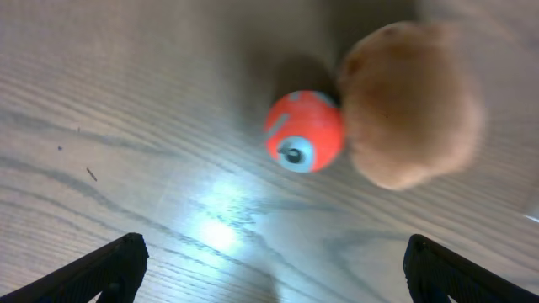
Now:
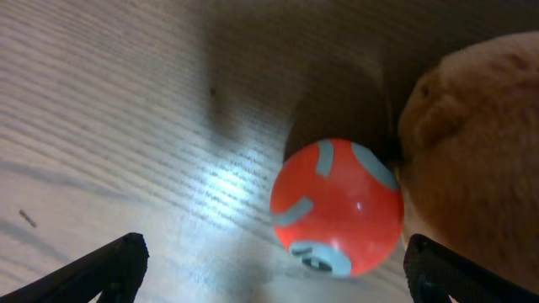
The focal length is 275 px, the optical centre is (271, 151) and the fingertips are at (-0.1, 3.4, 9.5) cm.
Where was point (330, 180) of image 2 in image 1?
[298, 103]
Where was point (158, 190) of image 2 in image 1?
[187, 146]
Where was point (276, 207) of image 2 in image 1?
[267, 127]
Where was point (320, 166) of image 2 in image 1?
[292, 97]
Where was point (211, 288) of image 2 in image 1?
[224, 222]
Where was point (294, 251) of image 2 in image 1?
[279, 150]
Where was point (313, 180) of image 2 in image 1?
[288, 104]
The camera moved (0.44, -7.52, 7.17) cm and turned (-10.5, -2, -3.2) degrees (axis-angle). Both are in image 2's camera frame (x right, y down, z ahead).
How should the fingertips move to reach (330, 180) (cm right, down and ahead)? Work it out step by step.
Same point in image 1: (298, 103)
Lens distortion: small
With the camera's turn undone = (298, 103) rotated by (10.5, 2, 3.2) degrees = (314, 50)
Shift in y = 50 - 180 = -130 px
Pixels from centre = 50 - 151 = -101 px
Depth = (focal length * move down - pixels from centre * move ahead) / shift = (275 * (-7.52) - (-101) * 7.17) / (-130) = (-2068 - (-724.17)) / (-130) = -1343.83 / (-130) = 10.3 cm
Right of the camera = (x - centre x) * depth / focal length = (330 - 271) * 10.3 / 275 = 2.2 cm
Down from the camera = (y - centre y) * depth / focal length = (180 - 151) * 10.3 / 275 = 1.1 cm
Offset = (right, down, depth) - fingertips = (2.2, 1.1, 10.3) - (-0.1, 3.4, 9.5) = (2.3, -2.3, 0.8) cm
Between the fingers? no
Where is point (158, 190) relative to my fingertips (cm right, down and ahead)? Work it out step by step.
Same point in image 1: (187, 146)
Lens distortion: small
With the camera's turn undone = (187, 146) rotated by (10.5, 2, 3.2) degrees = (198, 91)
Shift in y = 91 - 190 = -99 px
Pixels from centre = 91 - 151 = -60 px
Depth = (focal length * move down - pixels from centre * move ahead) / shift = (275 * (-7.52) - (-60) * 7.17) / (-99) = (-2068 - (-430.2)) / (-99) = -1637.8 / (-99) = 16.5 cm
Right of the camera = (x - centre x) * depth / focal length = (158 - 271) * 16.5 / 275 = -6.8 cm
Down from the camera = (y - centre y) * depth / focal length = (190 - 151) * 16.5 / 275 = 2.3 cm
Offset = (right, down, depth) - fingertips = (-6.8, 2.3, 16.5) - (-0.1, 3.4, 9.5) = (-6.7, -1.1, 7.0) cm
Between the fingers? no
